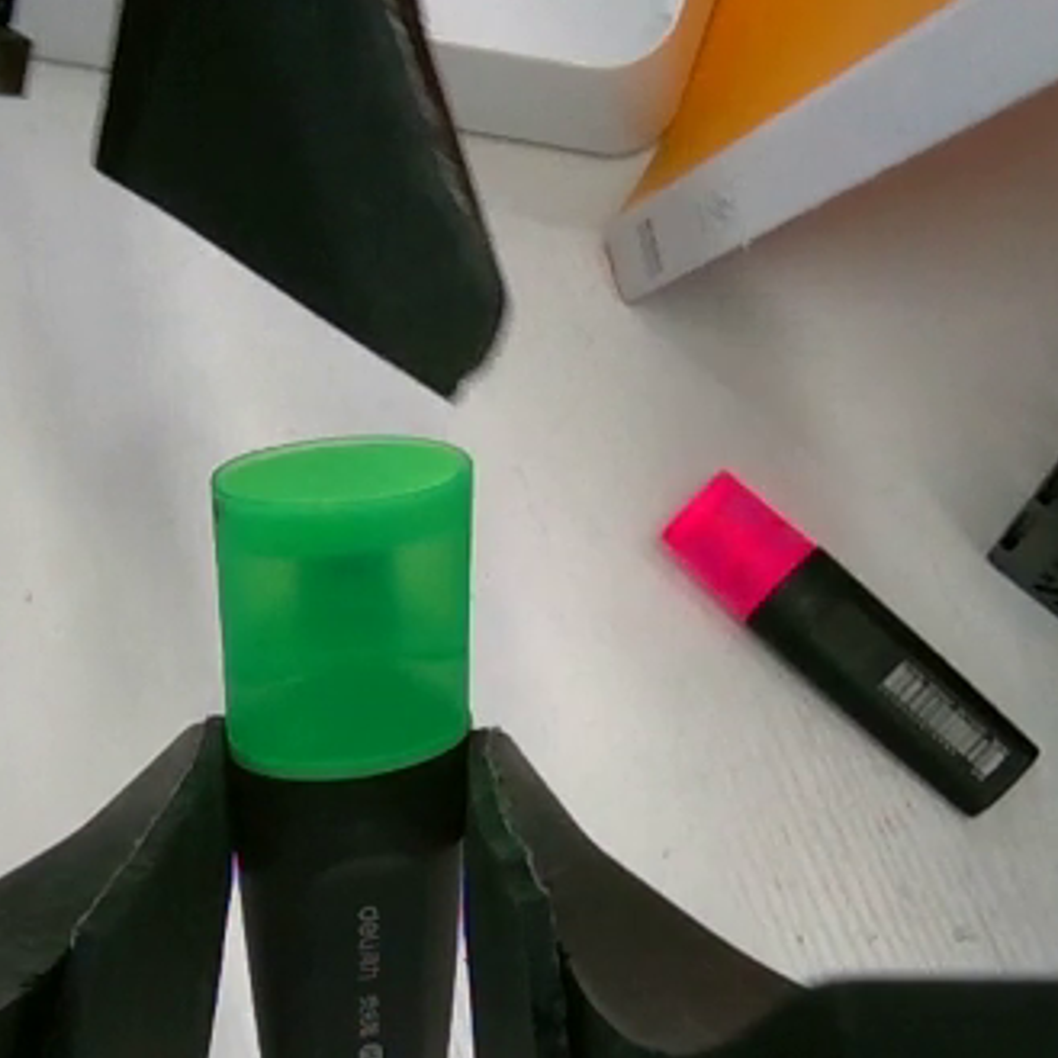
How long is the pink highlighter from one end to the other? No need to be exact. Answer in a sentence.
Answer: The object referred to as the pink highlighter is roughly 10 cm long.
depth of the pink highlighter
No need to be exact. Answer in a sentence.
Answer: The distance from the camera to the pink highlighter is 32 cm.
